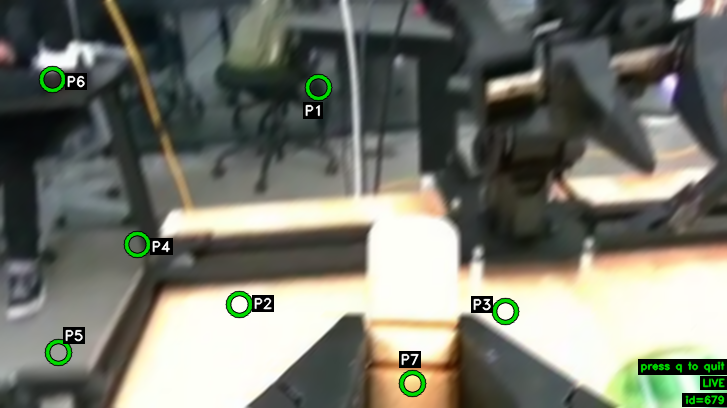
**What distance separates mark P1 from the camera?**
10.3 ft

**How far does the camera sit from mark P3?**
1.6 ft

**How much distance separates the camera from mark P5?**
5.8 ft

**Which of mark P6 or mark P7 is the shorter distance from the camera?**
mark P7

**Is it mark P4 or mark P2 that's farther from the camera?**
mark P4

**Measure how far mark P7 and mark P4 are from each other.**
8.2 ft

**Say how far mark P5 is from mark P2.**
5.2 ft

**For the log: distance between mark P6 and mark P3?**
5.7 ft

